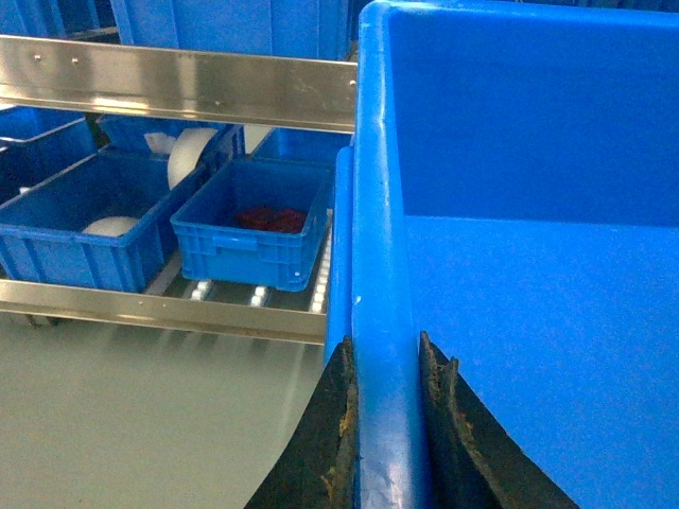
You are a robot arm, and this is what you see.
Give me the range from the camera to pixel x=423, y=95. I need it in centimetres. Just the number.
25.0

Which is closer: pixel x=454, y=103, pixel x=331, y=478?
pixel x=331, y=478

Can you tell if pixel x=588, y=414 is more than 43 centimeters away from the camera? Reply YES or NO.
NO

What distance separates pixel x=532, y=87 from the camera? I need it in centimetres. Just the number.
24.3

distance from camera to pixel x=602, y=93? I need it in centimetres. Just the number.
24.6

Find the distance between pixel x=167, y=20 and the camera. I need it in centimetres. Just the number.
55.9

